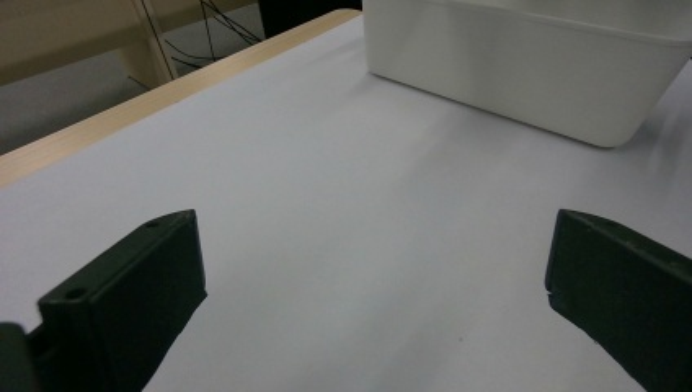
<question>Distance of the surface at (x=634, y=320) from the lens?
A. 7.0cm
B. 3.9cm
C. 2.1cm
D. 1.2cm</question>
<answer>A. 7.0cm</answer>
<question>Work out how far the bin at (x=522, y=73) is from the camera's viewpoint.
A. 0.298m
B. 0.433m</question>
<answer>A. 0.298m</answer>
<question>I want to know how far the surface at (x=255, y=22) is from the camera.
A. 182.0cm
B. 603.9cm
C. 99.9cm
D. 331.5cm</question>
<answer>A. 182.0cm</answer>
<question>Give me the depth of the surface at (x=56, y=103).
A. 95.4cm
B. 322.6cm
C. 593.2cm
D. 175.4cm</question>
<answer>D. 175.4cm</answer>
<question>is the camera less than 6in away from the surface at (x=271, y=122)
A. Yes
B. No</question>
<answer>B. No</answer>
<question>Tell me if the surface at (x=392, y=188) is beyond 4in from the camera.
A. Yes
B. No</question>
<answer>A. Yes</answer>
